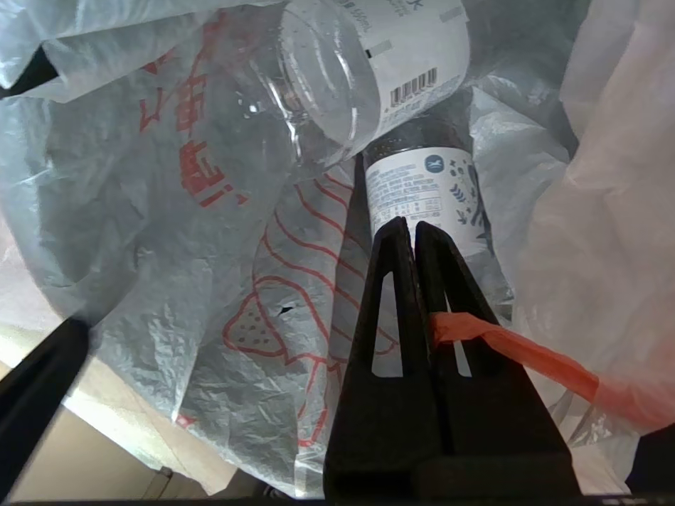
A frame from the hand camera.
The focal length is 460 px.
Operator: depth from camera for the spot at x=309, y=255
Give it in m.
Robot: 0.225 m
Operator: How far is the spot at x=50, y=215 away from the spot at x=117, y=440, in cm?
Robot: 107.3 cm
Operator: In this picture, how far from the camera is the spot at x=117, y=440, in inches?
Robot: 40.8 in
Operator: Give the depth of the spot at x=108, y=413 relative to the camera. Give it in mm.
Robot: 972 mm
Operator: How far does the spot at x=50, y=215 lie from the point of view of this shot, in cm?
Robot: 13.3 cm
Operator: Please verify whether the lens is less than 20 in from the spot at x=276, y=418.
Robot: yes
